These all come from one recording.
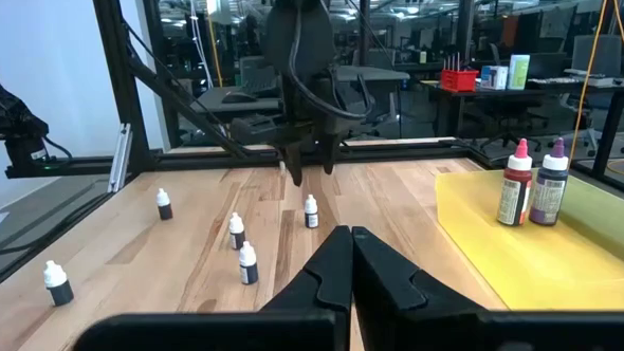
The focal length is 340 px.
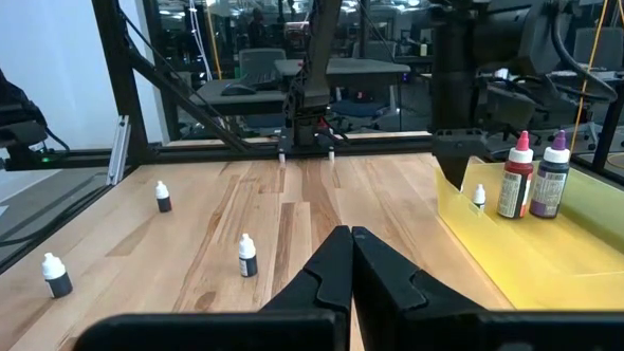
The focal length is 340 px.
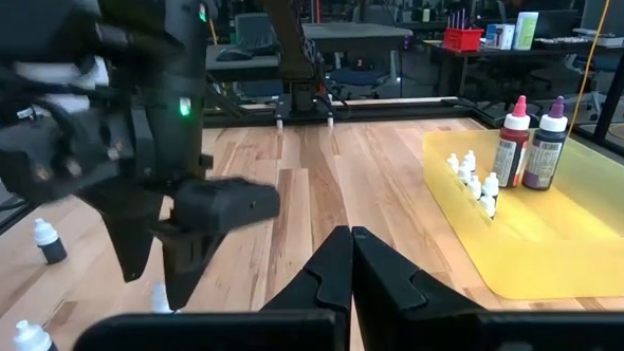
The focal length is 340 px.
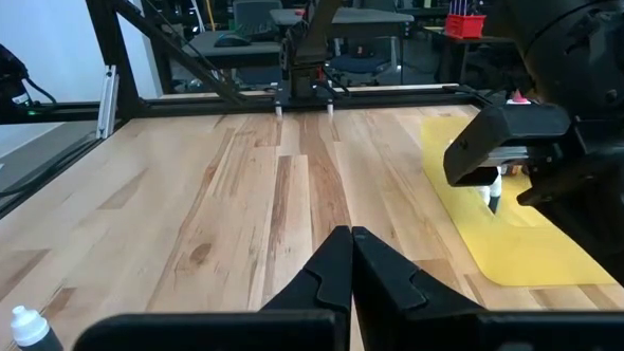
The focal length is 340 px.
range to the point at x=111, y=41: 0.69 m
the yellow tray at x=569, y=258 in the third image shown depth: 0.26 m
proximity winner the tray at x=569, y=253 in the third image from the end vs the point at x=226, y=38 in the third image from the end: the tray at x=569, y=253 in the third image from the end
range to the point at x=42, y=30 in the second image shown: 2.30 m
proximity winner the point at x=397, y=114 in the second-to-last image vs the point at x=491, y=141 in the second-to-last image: the point at x=491, y=141 in the second-to-last image
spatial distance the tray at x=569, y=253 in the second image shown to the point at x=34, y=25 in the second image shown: 2.98 m
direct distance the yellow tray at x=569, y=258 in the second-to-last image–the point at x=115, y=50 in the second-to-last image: 0.34 m
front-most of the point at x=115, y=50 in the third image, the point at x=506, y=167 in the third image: the point at x=115, y=50 in the third image
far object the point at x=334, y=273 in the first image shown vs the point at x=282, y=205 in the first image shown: the point at x=282, y=205 in the first image shown
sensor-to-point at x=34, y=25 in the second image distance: 2.25 m
